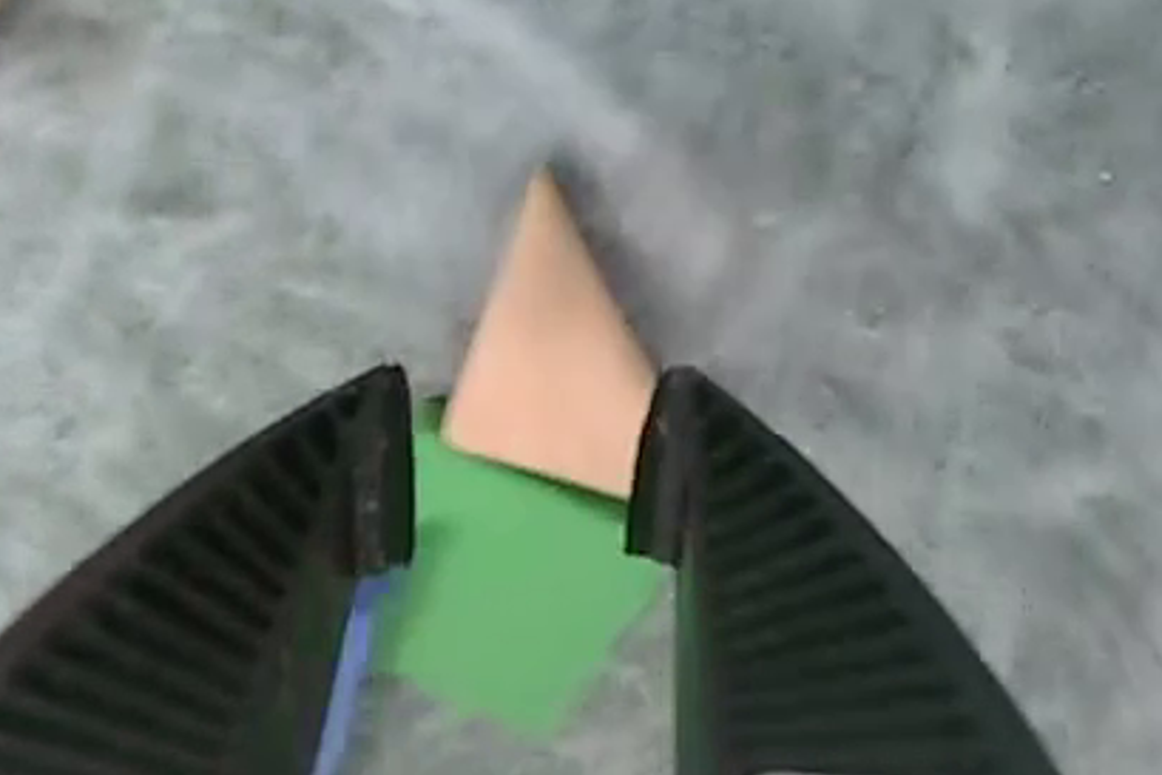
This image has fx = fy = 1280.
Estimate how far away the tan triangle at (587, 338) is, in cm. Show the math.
True span ≈ 2.1 cm
Edges: (483, 304), (651, 359)
Span in pixels = √((651 − 483)² + (359 − 304)²) = 177 px
Distance from the camera = focal length × true span / span in pixels = 1280 × 2.1 / 177 = 15.2 cm
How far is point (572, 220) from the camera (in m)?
0.148
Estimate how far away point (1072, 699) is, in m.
0.181
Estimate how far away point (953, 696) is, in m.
0.087
